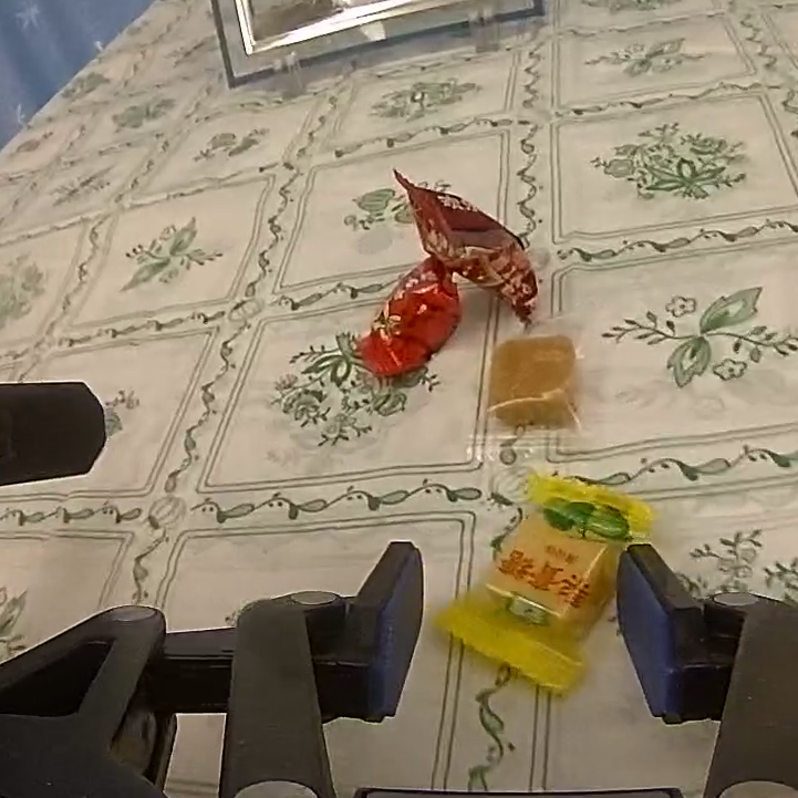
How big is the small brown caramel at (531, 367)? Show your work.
Real size ≈ 2.4 cm
Opposite edges: (531, 335), (531, 426)
Apparent size = 426 − 335 = 91 px
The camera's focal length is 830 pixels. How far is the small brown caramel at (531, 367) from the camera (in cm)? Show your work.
Depth = focal length × real size ÷ apparent size = 830 × 2.4 ÷ 91 = 21.9 cm
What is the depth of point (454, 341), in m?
0.238
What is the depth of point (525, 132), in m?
0.312
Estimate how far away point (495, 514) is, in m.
0.191
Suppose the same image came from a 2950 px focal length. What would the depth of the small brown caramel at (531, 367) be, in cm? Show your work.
Depth = focal length × real size ÷ apparent size = 2950 × 2.4 ÷ 91 = 77.8 cm
